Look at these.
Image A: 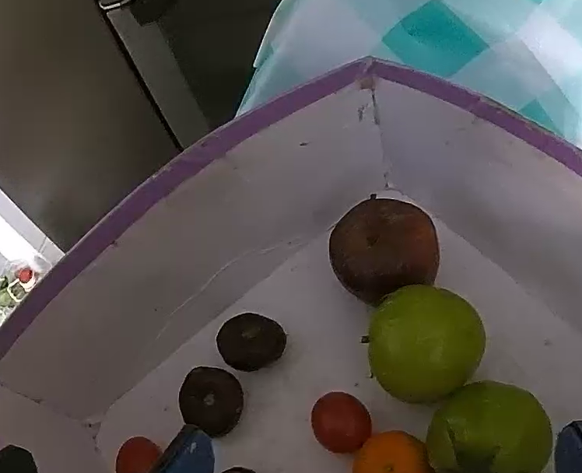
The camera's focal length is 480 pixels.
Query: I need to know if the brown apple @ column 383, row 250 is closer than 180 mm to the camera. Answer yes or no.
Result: no
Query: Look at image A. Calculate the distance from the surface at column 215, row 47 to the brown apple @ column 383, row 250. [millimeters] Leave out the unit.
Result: 493
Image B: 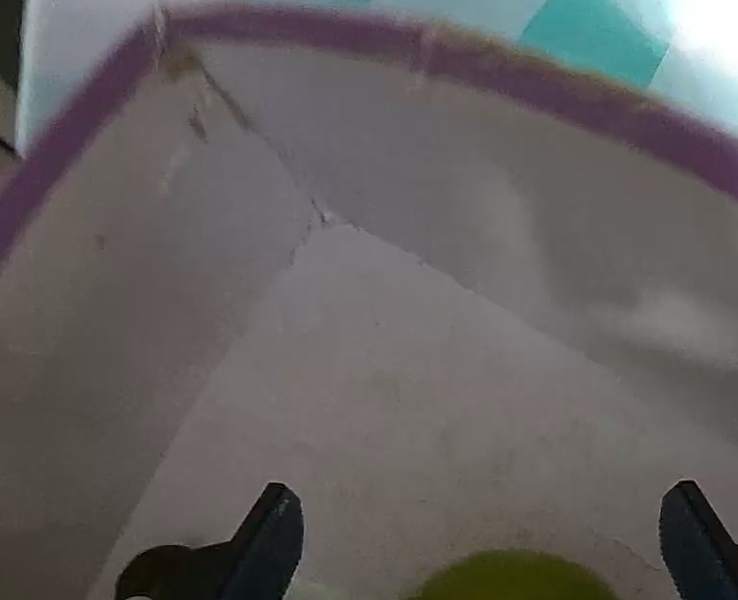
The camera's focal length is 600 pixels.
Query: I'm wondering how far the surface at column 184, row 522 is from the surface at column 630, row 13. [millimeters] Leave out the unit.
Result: 277
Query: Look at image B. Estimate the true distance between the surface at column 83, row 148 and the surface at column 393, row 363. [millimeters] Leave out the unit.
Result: 126
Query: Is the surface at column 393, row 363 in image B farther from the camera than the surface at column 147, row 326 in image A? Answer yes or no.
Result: no
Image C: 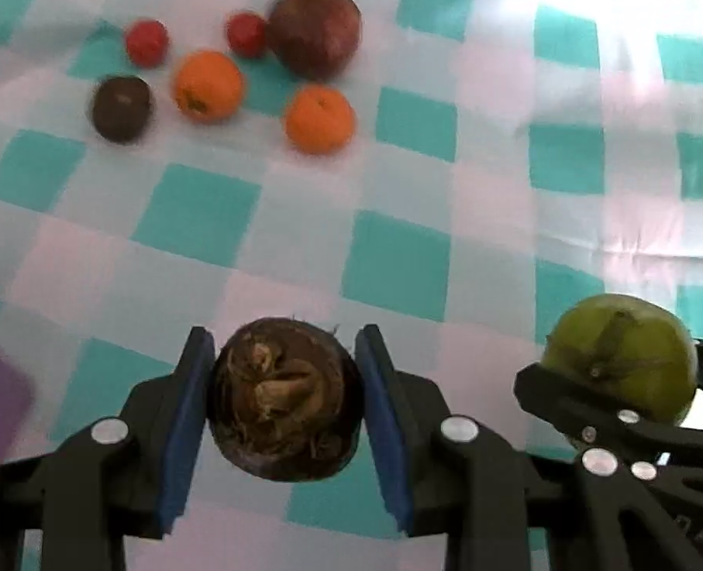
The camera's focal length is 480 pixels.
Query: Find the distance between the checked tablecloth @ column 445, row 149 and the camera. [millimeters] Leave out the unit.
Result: 299
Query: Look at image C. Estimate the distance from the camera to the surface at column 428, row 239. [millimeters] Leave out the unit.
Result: 267
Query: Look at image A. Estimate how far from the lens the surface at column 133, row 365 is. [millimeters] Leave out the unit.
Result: 310
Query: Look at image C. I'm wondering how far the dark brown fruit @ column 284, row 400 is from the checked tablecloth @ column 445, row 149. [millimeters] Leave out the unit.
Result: 240
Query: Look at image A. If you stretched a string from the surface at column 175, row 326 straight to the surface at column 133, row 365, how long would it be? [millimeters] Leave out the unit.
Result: 41
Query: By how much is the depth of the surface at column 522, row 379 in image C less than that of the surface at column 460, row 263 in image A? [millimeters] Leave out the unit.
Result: 141
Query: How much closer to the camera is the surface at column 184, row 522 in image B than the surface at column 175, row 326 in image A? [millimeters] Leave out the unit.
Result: 102
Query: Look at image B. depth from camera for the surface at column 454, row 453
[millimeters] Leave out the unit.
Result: 194
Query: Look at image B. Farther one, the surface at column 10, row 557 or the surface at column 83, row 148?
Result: surface at column 10, row 557
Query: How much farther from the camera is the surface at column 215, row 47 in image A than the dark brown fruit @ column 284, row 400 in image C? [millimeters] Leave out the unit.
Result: 535
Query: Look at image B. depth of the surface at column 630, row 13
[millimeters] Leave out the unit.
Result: 216
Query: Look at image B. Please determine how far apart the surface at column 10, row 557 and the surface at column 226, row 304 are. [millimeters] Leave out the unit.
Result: 124
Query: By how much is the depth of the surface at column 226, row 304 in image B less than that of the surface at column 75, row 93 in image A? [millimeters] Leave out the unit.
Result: 436
